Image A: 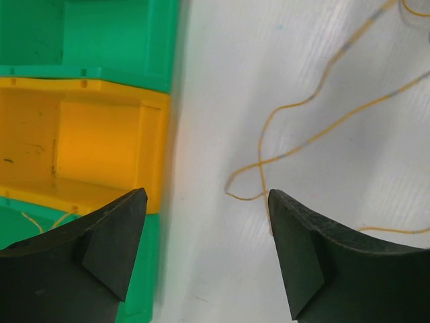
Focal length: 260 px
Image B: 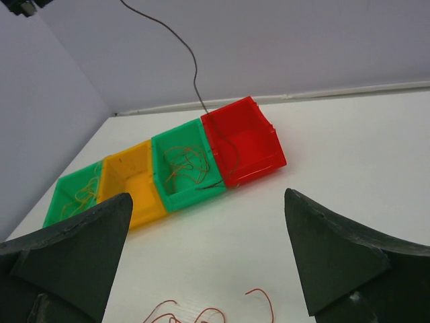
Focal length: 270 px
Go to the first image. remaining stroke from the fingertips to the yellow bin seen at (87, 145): 140 millimetres
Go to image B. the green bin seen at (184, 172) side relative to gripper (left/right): Left
